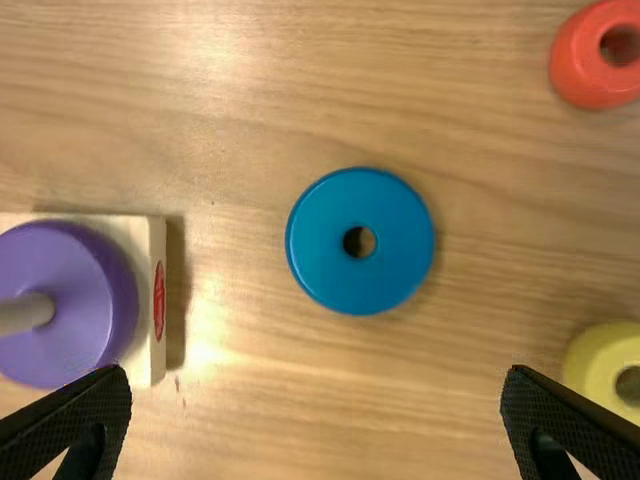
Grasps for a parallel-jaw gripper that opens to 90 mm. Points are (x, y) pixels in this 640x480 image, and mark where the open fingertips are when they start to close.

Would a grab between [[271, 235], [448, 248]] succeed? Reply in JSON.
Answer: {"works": true}

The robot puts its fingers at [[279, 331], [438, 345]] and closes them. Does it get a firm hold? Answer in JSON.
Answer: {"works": false, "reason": "misses"}

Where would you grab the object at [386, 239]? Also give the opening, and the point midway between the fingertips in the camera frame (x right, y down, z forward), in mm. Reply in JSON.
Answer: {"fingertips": [[269, 240], [452, 241]], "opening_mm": 86, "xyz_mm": [21, 0, 185]}

